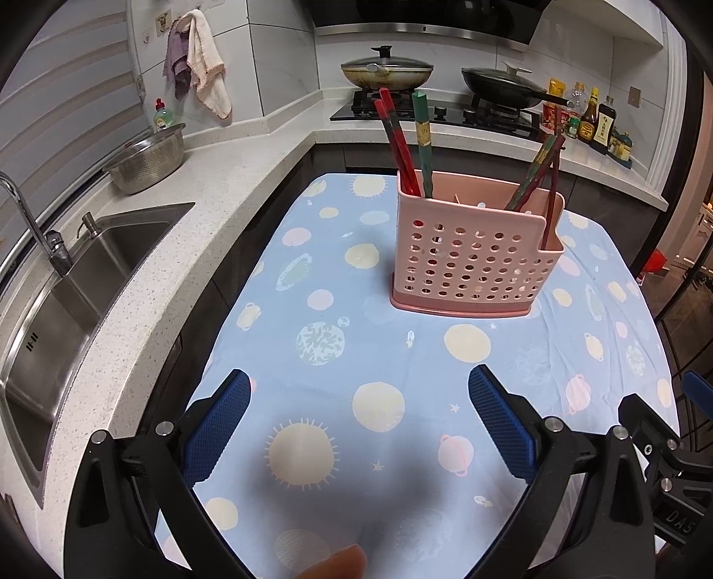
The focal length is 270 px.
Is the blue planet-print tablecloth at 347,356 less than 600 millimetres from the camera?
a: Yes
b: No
a
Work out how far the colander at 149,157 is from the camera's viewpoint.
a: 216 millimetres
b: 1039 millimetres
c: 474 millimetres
c
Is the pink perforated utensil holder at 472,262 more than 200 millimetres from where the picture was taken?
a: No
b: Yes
b
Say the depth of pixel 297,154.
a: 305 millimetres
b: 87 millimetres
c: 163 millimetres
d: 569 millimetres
d
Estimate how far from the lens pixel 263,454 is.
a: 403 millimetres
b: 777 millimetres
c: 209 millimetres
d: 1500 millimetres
c
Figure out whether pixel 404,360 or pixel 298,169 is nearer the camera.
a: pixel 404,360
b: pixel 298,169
a
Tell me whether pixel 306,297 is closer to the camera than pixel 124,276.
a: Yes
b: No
a
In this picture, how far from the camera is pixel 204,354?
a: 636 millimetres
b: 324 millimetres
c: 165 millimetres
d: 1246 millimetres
b
